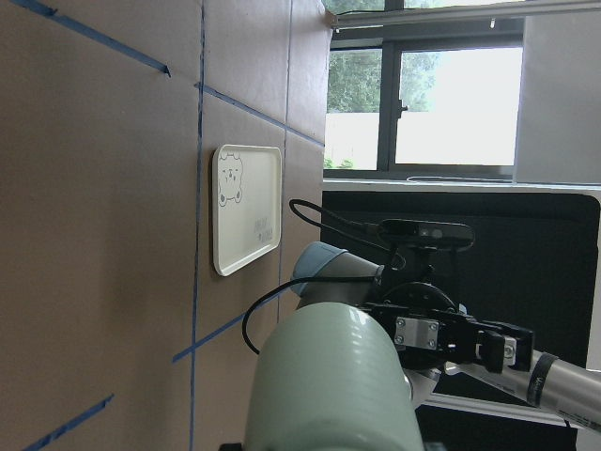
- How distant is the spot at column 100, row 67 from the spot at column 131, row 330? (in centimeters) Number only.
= 29.7
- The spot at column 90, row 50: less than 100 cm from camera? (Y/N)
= Y
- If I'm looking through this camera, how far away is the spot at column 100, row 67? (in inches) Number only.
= 17.5
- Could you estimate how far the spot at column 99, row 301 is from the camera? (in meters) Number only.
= 0.465
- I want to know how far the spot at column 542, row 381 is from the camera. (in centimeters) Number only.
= 50.3
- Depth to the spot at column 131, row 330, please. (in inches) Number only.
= 20.6
